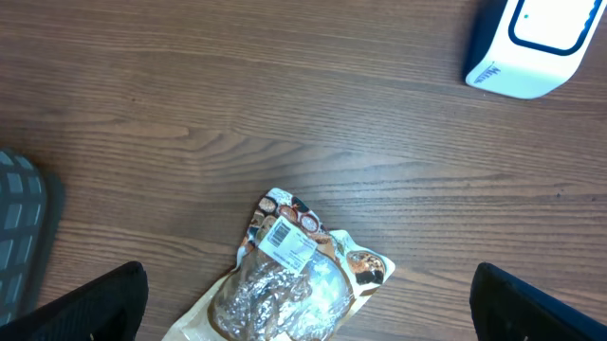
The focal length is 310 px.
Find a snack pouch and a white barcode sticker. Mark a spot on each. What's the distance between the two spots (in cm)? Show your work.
Snack pouch: pixel (304, 278), depth ≈ 30.1 cm
White barcode sticker: pixel (287, 245), depth ≈ 30.6 cm
Offset in the image plane ≈ 3.6 cm
Depth offset = 30.6 − 30.1 = 0.5 cm
Straight-line distance = √(offset in the image plane² + depth offset²) = √(3.6² + 0.5²) = 3.6 cm
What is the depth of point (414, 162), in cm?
35.1
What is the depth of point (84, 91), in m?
0.353
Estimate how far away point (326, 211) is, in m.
0.345
